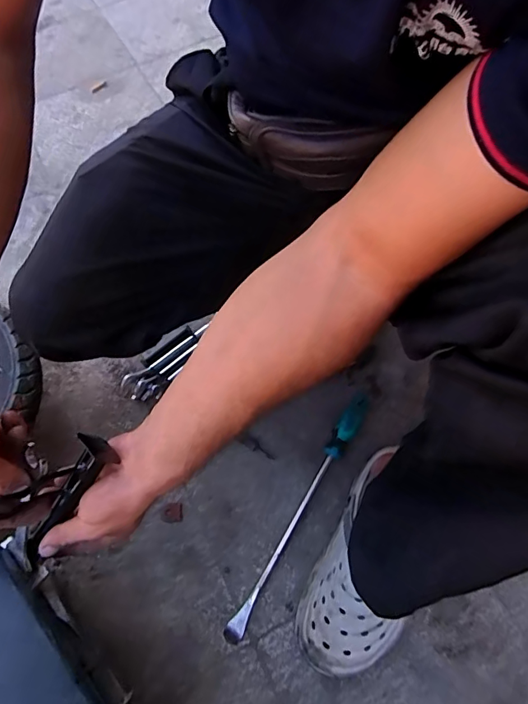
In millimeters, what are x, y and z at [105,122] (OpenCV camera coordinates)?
(-368, -530, 1039)

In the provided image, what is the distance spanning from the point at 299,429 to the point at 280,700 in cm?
33.7

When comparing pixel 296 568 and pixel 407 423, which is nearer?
pixel 296 568

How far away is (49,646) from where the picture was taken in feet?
1.247

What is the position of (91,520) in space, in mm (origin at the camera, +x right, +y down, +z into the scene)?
(-147, 144, 382)

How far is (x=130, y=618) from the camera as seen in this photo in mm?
570

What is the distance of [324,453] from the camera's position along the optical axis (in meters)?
0.653

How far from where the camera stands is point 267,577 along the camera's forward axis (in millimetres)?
593

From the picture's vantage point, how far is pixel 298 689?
21.30 inches

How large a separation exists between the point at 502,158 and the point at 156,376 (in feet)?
1.927

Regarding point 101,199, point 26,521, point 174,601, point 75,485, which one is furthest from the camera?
point 174,601

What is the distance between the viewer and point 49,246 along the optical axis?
502 mm

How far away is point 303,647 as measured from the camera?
524mm

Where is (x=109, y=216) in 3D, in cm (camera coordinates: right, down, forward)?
(-16.9, -14.8, 49.0)

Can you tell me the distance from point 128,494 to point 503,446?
0.292 meters

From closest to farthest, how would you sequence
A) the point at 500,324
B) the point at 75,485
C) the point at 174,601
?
the point at 500,324, the point at 75,485, the point at 174,601

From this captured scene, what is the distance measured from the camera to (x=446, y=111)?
0.220 meters

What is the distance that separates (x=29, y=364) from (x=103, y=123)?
704mm

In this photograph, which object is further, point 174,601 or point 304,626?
point 174,601

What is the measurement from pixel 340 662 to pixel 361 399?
0.329 metres

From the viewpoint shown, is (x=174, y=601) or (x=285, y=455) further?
(x=285, y=455)

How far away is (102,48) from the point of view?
3.822ft

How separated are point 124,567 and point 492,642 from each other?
0.485 metres
